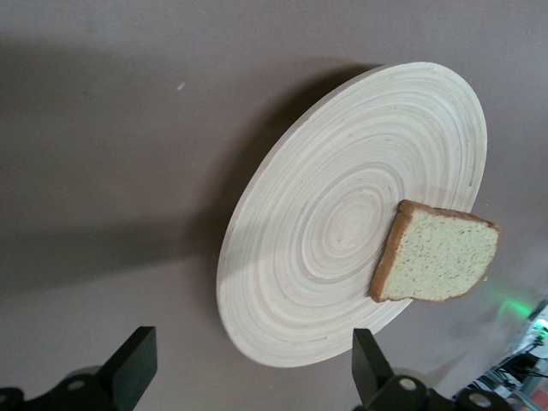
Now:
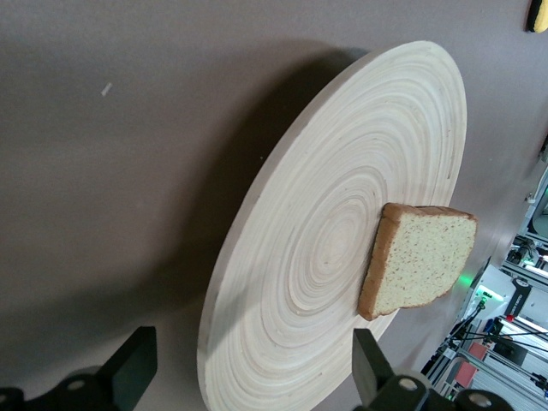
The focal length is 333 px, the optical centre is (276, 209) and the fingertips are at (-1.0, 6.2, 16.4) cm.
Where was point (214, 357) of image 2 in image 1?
[229, 281]
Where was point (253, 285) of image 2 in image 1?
[267, 237]
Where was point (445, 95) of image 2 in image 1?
[460, 108]
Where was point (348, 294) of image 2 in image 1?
[361, 276]
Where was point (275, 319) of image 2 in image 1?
[286, 275]
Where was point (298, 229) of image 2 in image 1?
[311, 204]
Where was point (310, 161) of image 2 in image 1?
[319, 148]
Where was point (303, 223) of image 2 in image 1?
[316, 199]
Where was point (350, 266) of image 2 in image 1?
[364, 250]
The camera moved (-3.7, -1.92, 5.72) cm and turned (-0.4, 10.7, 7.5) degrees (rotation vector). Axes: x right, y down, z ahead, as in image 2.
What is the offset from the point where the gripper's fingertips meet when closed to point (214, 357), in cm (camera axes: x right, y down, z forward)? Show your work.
Match in image 1: (229, 281)
Lens distortion: small
Without the rotation = (229, 281) rotated by (0.4, -10.7, -7.5) degrees = (174, 292)
Parallax in y = 292 - 357 = -65 px
Pixels from centre = 292 - 209 = 83 px
Depth = (focal length * move down - pixels from centre * move ahead) / parallax = (333 * (-1.92) - 83 * 5.72) / (-65) = (-639.36 - 474.76) / (-65) = -1114.12 / (-65) = 17.1 cm
Right of the camera = (x - centre x) * depth / focal length = (214 - 276) * 17.1 / 333 = -3.2 cm
Down from the camera = (y - centre y) * depth / focal length = (357 - 209) * 17.1 / 333 = 7.6 cm
Offset = (right, down, depth) - fingertips = (-3.2, 7.6, 17.1) - (-1.0, 6.2, 16.4) = (-2.2, 1.4, 0.7) cm
Would closing now pinch that exact spot? maybe
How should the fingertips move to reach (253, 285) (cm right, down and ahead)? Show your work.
Match in image 1: (267, 237)
Lens distortion: small
Without the rotation = (267, 237) rotated by (0.4, -10.7, -7.5) degrees = (208, 240)
Parallax in x = 208 - 253 = -45 px
Pixels from centre = 208 - 276 = -68 px
Depth = (focal length * move right - pixels from centre * move ahead) / parallax = (333 * (-3.7) - (-68) * 5.72) / (-45) = (-1232.1 - (-388.96)) / (-45) = -843.14 / (-45) = 18.7 cm
Right of the camera = (x - centre x) * depth / focal length = (253 - 276) * 18.7 / 333 = -1.3 cm
Down from the camera = (y - centre y) * depth / focal length = (285 - 209) * 18.7 / 333 = 4.3 cm
Offset = (right, down, depth) - fingertips = (-1.3, 4.3, 18.7) - (-1.0, 6.2, 16.4) = (-0.3, -1.9, 2.3) cm
Would closing now pinch that exact spot? no
